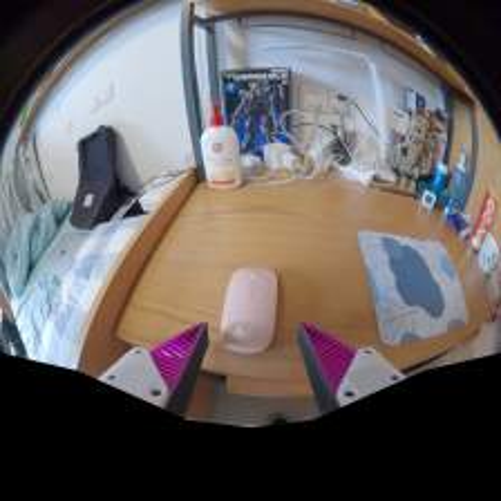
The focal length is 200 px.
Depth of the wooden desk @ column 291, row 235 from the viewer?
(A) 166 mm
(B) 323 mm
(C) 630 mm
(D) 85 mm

B

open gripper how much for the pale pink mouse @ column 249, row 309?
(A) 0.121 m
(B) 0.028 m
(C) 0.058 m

C

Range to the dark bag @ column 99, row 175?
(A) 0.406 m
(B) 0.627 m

B

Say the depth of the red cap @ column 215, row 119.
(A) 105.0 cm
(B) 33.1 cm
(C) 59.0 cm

B

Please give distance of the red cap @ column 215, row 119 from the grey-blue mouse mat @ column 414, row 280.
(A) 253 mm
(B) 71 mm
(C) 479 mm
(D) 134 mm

C

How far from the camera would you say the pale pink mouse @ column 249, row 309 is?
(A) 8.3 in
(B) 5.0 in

A

